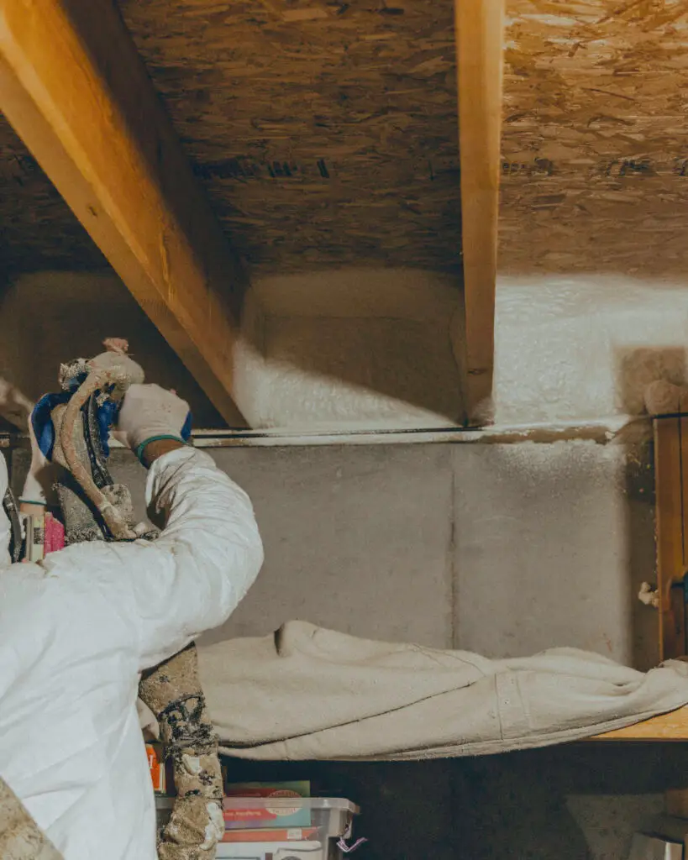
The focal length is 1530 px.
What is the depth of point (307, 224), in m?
3.033
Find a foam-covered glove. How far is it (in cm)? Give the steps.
Location: (151, 417)
Edges: (117, 424), (188, 410)
Span in pixels = sqrt((188 - 117)**2 + (424 - 410)**2) = 72 px
Real span ~ 12.1 cm
Depth = focal length * real span / span in pixels = 1530 * 12.1 / 72 = 257.1 cm
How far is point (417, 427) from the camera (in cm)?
330.8
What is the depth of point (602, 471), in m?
3.269
